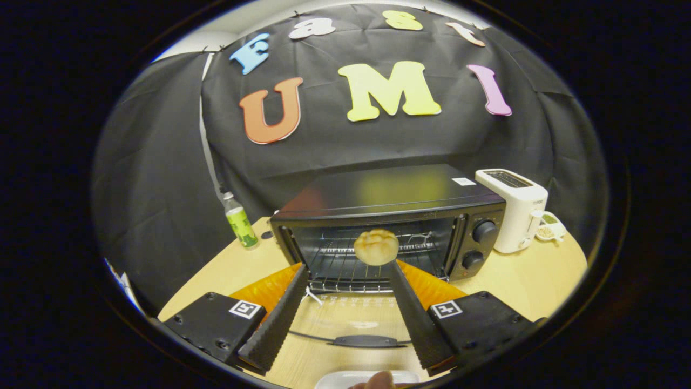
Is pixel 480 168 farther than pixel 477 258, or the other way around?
pixel 480 168

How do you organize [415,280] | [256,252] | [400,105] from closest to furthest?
[415,280], [256,252], [400,105]

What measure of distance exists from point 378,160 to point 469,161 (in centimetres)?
33.5

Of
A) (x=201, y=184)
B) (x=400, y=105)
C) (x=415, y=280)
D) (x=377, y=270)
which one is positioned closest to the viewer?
(x=415, y=280)

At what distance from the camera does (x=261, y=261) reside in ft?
1.31

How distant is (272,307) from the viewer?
7.5cm

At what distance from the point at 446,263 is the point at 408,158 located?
41.1 cm

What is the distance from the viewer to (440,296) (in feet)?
0.27

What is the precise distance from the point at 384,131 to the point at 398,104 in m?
0.13

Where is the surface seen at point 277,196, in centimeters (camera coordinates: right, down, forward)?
(-28.6, -2.4, 65.0)

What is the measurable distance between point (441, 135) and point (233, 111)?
0.84 metres

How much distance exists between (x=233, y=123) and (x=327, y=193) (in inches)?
25.95

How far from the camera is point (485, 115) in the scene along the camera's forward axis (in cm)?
42.6

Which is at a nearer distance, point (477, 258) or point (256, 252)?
point (477, 258)

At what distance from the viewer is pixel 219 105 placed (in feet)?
1.72

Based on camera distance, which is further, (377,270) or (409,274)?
(377,270)

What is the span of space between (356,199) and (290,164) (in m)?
0.45

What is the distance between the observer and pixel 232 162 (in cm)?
62.3

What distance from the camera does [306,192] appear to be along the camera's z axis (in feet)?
1.00

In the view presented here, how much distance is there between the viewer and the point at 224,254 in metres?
0.44

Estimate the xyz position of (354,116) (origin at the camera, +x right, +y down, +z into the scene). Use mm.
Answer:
(15, -321, 523)

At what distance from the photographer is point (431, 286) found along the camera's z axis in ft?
0.32

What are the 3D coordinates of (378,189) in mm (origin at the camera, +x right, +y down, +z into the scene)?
(43, -21, 263)
